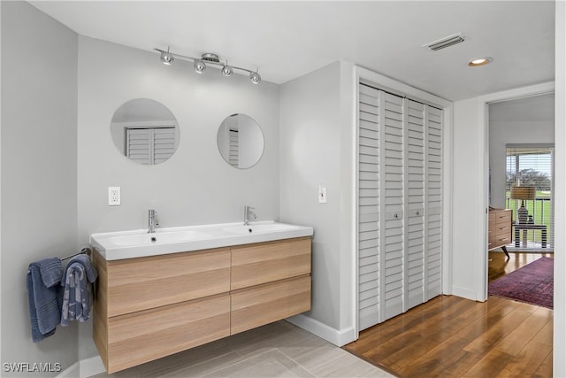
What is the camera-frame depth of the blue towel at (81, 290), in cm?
181.8
